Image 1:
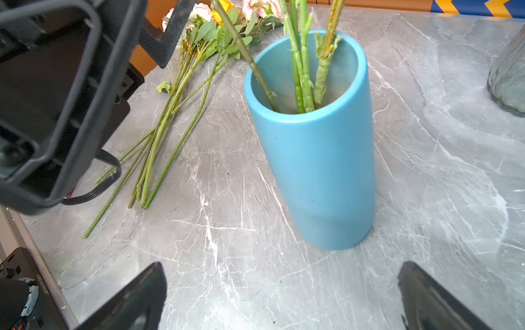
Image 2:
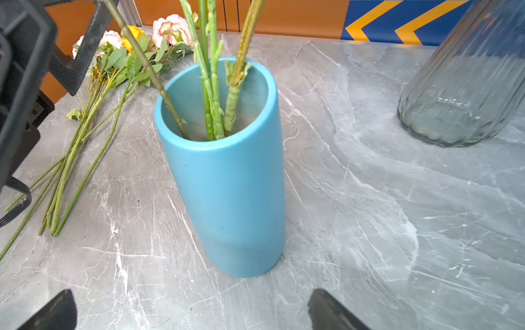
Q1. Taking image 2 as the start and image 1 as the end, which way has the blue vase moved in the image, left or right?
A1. right

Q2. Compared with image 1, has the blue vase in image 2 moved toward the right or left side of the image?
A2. left

